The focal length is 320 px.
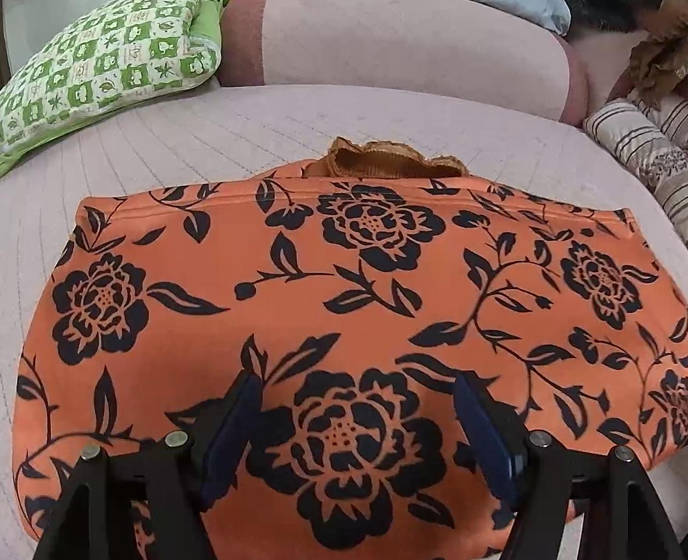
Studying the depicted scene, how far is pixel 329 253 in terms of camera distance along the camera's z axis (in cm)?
19.0

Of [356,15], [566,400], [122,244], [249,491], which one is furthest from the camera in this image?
[356,15]

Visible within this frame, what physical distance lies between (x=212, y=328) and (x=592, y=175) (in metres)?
0.570

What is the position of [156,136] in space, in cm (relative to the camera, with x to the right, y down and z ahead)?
(-25.6, -19.7, 35.1)

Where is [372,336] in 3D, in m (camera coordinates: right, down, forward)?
(0.014, 0.028, 0.157)

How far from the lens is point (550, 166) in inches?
14.59

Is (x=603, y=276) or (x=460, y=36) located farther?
(x=460, y=36)

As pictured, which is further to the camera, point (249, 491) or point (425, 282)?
point (425, 282)

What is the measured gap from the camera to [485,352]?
0.499 feet

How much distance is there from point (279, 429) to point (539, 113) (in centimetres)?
81.3

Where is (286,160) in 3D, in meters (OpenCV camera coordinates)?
(-0.059, -0.121, 0.306)

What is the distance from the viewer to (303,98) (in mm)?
445

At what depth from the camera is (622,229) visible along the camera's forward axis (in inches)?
9.53

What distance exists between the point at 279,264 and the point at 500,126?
46.8 centimetres

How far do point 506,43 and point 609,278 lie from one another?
0.621 meters

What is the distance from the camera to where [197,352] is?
142 millimetres

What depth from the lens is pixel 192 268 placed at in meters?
0.175

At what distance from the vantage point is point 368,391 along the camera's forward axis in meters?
0.138

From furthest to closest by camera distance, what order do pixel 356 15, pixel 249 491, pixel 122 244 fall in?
pixel 356 15, pixel 122 244, pixel 249 491

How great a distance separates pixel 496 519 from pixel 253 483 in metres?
0.104

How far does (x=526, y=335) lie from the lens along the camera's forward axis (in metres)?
0.160

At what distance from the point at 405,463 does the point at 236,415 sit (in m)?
0.073
